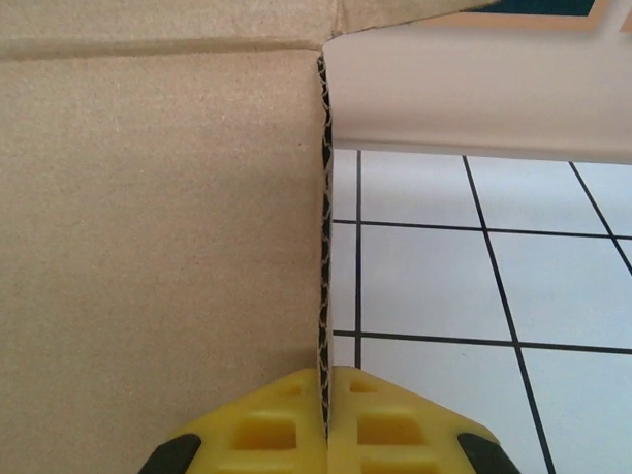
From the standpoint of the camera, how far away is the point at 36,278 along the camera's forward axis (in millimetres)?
137

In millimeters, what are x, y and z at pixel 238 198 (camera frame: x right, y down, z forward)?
(-25, -12, 133)

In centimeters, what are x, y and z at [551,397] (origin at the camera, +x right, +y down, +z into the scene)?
(13.6, 9.2, 23.2)

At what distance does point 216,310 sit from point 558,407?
20.8cm

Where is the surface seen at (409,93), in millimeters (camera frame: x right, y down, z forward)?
(89, -136, 388)

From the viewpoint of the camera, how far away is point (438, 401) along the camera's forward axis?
9.05 inches

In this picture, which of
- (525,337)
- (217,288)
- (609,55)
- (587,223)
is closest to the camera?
(217,288)

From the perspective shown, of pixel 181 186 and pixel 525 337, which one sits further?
pixel 525 337

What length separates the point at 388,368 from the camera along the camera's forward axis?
24.3 cm

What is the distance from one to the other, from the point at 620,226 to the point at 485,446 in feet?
1.141

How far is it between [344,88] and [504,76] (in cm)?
14.6

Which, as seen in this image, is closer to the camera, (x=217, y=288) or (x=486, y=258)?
(x=217, y=288)

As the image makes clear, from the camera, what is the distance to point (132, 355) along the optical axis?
13.5cm

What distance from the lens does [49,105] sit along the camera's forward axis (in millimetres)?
137

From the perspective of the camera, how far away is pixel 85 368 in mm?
137

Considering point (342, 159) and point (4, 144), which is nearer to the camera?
point (4, 144)

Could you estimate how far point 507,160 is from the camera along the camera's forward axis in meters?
0.382

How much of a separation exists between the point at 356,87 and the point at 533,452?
0.320 metres

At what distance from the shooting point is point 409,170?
371mm

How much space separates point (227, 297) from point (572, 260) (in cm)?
27.6

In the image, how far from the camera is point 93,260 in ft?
0.445

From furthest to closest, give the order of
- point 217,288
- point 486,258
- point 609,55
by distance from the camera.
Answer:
point 609,55 → point 486,258 → point 217,288

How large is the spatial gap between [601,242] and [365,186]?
7.50 inches
